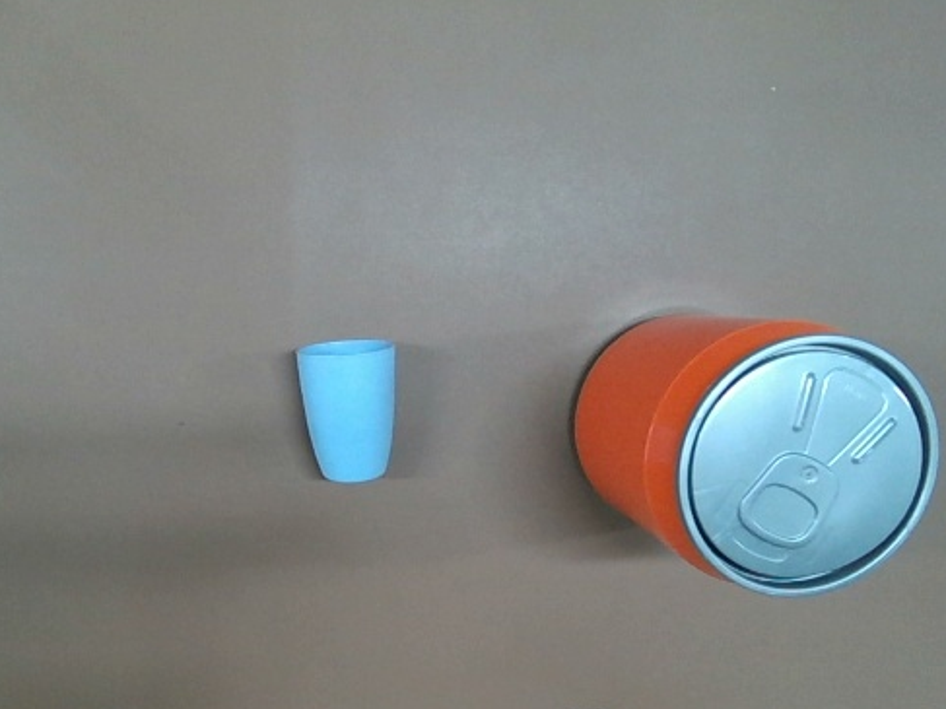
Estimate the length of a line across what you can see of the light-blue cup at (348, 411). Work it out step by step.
Real size ~ 6.9 cm
Opposite edges: (305, 411), (393, 411)
Size in pixels = 393 - 305 = 88 px
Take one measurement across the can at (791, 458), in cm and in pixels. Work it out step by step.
Real size ~ 24.7 cm
Opposite edges: (587, 377), (923, 511)
Size in pixels = sqrt((923 - 587)**2 + (511 - 377)**2) = 362 px
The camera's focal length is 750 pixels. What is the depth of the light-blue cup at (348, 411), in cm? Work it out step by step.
Distance = focal length * real size / size in pixels = 750 * 6.9 / 88 = 58.8 cm
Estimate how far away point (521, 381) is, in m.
0.65
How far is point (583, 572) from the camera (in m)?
0.68
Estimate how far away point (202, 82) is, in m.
0.59
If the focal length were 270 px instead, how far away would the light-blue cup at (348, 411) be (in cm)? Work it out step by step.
Distance = focal length * real size / size in pixels = 270 * 6.9 / 88 = 21.2 cm
